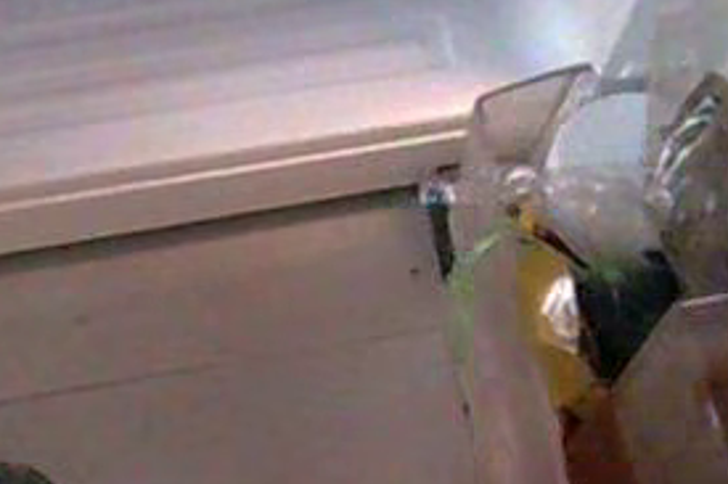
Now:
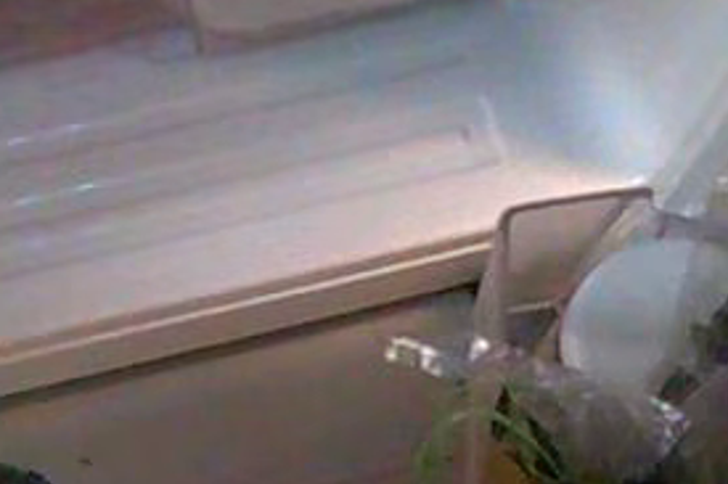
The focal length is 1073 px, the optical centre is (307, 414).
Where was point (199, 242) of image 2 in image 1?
[193, 118]
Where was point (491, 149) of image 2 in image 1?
[446, 56]
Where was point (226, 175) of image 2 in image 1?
[219, 62]
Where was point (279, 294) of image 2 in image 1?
[260, 171]
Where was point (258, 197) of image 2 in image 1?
[246, 84]
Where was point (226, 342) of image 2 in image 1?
[211, 220]
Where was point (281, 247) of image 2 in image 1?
[264, 126]
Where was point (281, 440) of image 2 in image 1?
[256, 305]
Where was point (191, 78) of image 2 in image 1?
out of view
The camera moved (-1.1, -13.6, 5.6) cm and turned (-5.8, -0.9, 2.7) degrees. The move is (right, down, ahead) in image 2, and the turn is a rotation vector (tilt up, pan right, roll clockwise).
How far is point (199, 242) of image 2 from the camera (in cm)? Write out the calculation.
Match in image 1: (193, 118)
Lens distortion: small
Corrected for the turn = (193, 118) rotated by (5.8, 0.9, -2.7) degrees = (190, 4)
Disparity in y = 4 - 242 = -238 px
Pixels from centre = 4 - 414 = -410 px
Depth = (focal length * move down - pixels from centre * move ahead) / disparity = (1073 * (-13.6) - (-410) * 5.6) / (-238) = (-14592.8 - (-2296)) / (-238) = -12296.8 / (-238) = 51.7 cm
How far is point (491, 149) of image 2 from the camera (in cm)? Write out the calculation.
Match in image 1: (446, 56)
Lens distortion: small
Corrected for the turn = (446, 56) rotated by (5.8, 0.9, -2.7) degrees = (449, -77)
Disparity in y = -77 - 149 = -226 px
Pixels from centre = -77 - 414 = -491 px
Depth = (focal length * move down - pixels from centre * move ahead) / disparity = (1073 * (-13.6) - (-491) * 5.6) / (-226) = (-14592.8 - (-2749.6)) / (-226) = -11843.2 / (-226) = 52.4 cm
